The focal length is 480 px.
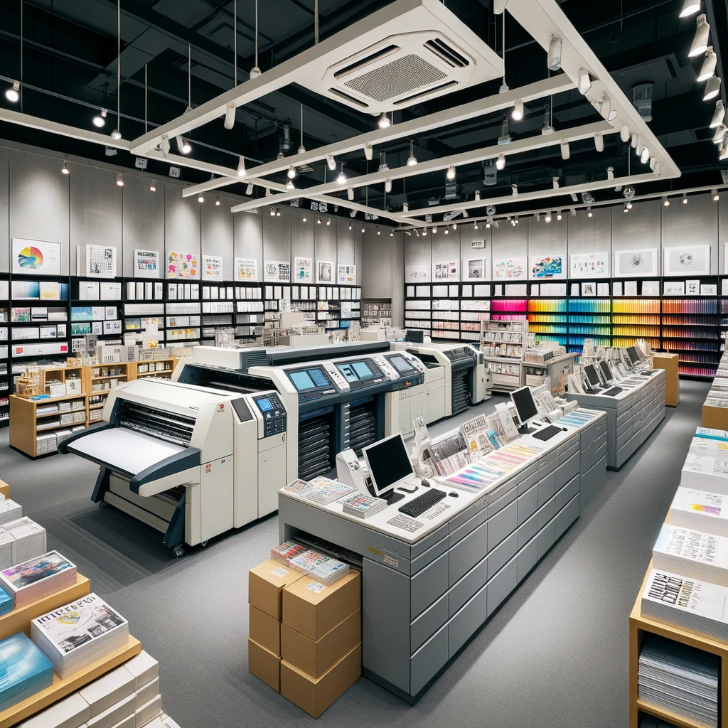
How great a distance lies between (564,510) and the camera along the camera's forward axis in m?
4.06

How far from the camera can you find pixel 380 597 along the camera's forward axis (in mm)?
2373

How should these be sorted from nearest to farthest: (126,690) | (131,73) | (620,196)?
(126,690)
(131,73)
(620,196)

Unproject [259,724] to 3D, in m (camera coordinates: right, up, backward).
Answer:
(-0.49, -1.69, -2.25)

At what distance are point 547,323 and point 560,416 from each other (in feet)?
29.1

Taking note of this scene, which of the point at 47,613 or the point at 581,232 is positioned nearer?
the point at 47,613

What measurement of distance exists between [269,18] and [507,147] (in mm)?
3361

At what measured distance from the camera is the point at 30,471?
5.69m

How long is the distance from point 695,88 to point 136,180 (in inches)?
377

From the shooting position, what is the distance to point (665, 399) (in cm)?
875

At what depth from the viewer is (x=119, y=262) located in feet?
29.7

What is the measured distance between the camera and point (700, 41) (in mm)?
3504

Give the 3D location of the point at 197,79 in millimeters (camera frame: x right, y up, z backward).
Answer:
(-2407, 4111, -6895)

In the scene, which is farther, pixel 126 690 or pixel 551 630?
pixel 551 630

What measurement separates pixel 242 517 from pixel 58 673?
93.8 inches

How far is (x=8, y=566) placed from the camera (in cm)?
206

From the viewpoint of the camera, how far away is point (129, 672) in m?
1.80

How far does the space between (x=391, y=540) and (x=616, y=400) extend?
4.15 meters

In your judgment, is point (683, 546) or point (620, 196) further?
point (620, 196)

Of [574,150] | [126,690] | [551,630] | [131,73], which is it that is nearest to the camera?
[126,690]

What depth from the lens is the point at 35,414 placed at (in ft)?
20.0

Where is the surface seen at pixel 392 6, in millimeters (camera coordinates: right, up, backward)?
(176, 2184, -2920)

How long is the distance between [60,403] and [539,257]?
11.5 m
